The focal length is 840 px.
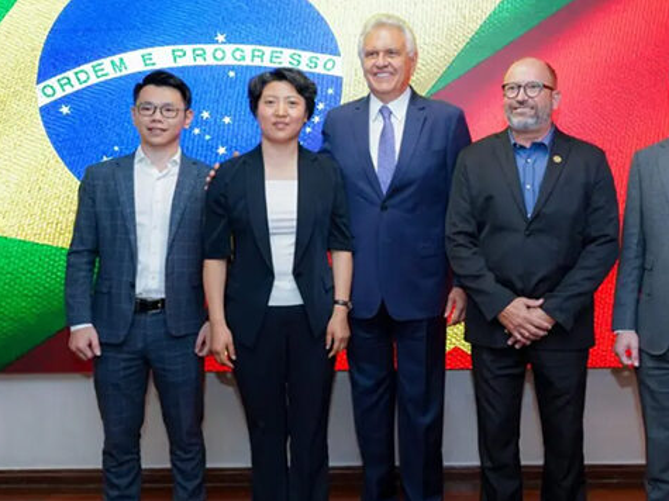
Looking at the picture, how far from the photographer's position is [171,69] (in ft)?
12.2

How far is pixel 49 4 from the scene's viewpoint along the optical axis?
374 centimetres

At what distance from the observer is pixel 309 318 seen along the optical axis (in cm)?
276

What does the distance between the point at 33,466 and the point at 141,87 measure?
2.00 meters

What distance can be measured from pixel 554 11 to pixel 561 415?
1.79 metres

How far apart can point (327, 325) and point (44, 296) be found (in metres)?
1.62

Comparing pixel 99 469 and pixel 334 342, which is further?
pixel 99 469

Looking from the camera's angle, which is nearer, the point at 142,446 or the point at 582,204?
the point at 582,204

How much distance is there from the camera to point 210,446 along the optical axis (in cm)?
391

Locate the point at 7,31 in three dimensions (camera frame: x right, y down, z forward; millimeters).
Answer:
(-1416, -950, 3758)

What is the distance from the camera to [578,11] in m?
3.60

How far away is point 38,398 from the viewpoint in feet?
13.0

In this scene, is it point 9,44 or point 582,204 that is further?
point 9,44

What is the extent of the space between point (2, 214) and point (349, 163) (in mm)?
1745

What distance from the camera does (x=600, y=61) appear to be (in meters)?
3.60

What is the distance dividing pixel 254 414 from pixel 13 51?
2032 mm

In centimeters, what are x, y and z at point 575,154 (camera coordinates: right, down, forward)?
(80, -32, 276)

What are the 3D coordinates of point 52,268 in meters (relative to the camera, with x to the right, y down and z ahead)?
(-1.25, 0.08, 3.81)

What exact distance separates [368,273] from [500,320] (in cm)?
50

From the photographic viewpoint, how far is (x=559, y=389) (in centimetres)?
277

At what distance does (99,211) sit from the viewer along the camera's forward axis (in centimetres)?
299
